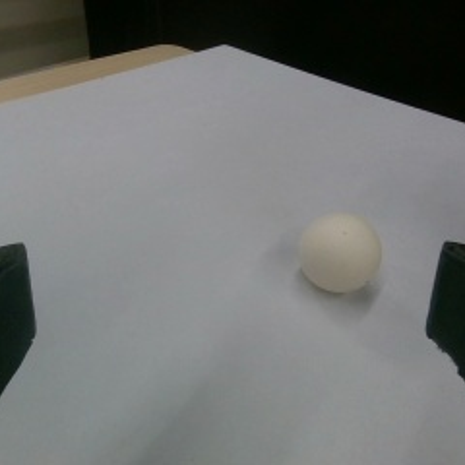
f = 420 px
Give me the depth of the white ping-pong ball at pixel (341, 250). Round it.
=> 0.20 meters
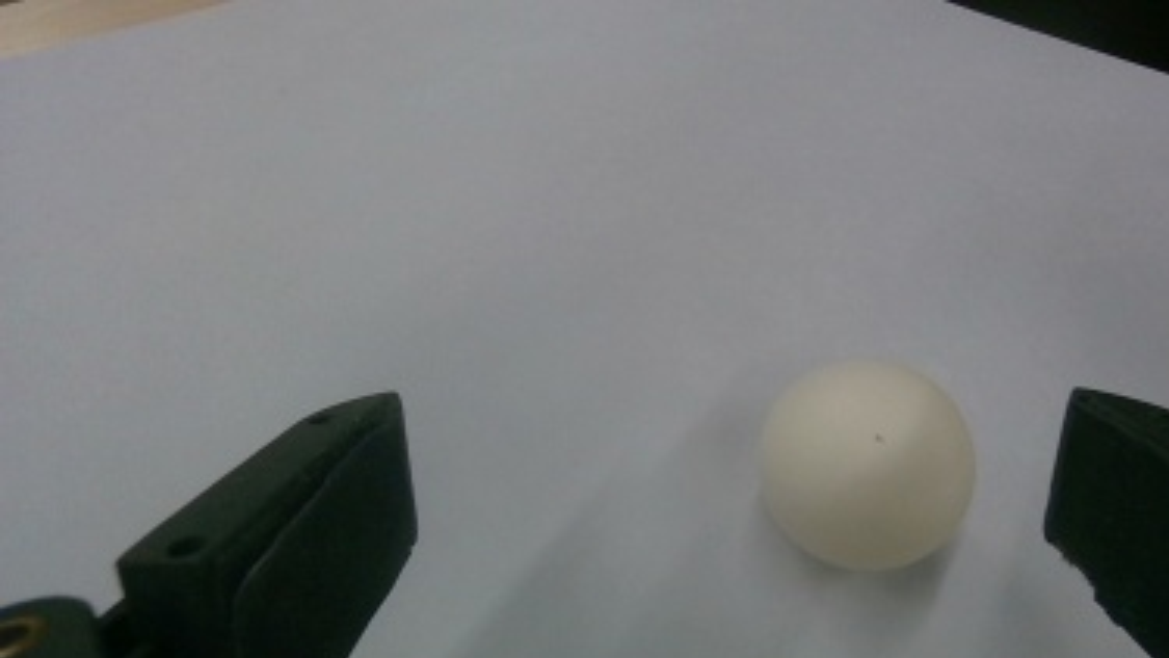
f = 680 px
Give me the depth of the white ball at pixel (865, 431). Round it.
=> 0.11 meters
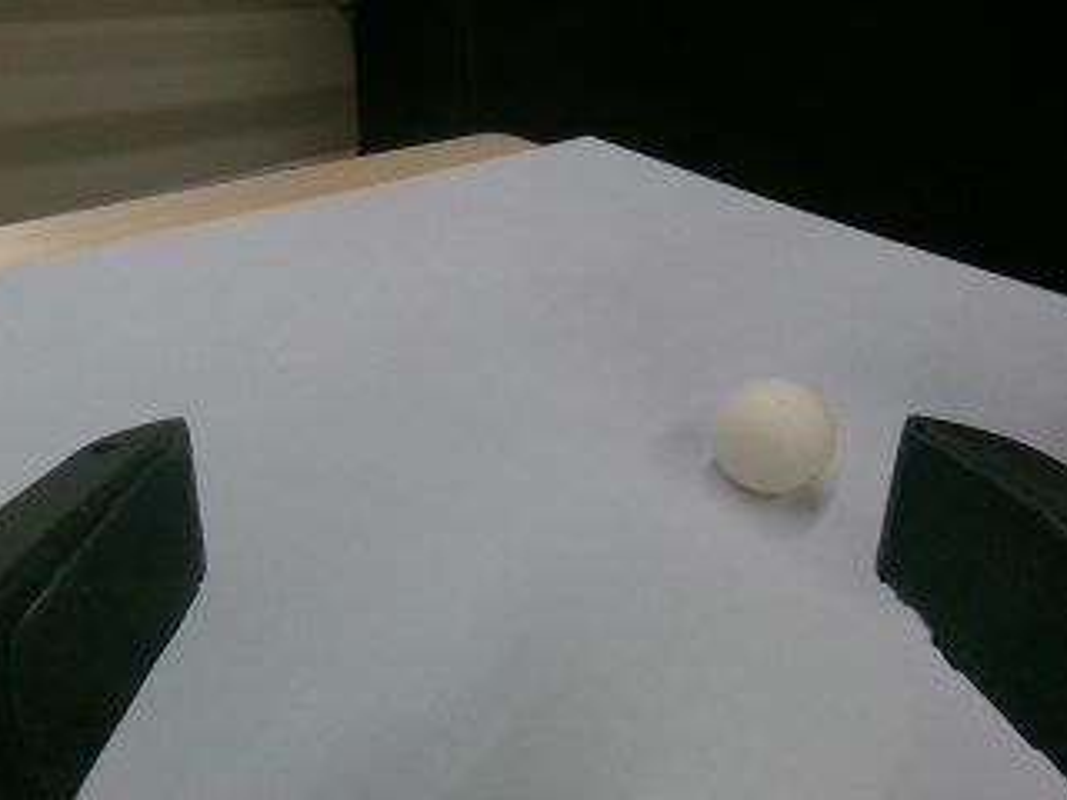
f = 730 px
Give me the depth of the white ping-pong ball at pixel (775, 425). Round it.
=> 0.23 meters
